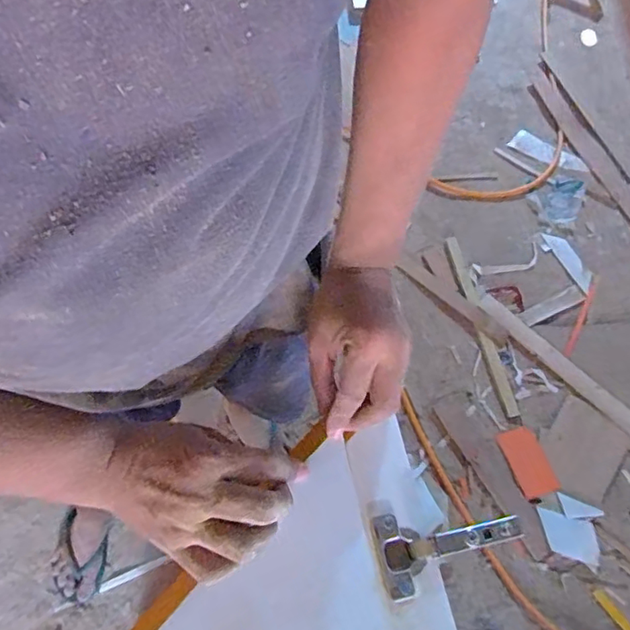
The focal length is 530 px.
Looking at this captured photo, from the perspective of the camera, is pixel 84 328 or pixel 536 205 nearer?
pixel 84 328

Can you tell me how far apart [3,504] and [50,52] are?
128.2 centimetres

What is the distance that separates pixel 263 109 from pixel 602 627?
1375 mm

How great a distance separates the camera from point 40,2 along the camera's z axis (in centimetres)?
13.9

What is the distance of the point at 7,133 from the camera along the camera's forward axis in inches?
7.03

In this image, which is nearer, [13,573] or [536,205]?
[13,573]

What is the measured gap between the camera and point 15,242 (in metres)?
0.198

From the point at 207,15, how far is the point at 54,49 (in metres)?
0.045

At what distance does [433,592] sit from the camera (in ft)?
1.325

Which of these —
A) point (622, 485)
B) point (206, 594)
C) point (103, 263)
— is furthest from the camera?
point (622, 485)

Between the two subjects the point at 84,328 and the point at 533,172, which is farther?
the point at 533,172

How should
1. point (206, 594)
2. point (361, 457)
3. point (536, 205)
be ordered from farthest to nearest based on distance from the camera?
point (536, 205) > point (361, 457) > point (206, 594)

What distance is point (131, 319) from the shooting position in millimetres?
238

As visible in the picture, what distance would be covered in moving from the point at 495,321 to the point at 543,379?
19.0 centimetres

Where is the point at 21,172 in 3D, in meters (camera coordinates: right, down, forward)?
(-0.104, -0.050, 0.187)

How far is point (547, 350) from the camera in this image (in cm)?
139.0

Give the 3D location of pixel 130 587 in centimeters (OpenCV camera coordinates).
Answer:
(-40.4, 59.6, 116.0)

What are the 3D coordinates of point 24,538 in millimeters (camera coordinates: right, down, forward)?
(-634, 487, 1156)

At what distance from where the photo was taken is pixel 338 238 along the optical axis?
1.357ft

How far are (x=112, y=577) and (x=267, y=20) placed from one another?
1.243 metres

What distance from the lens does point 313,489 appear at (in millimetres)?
424

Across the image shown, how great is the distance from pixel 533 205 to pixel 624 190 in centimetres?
27.2

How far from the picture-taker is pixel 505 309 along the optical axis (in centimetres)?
143.1
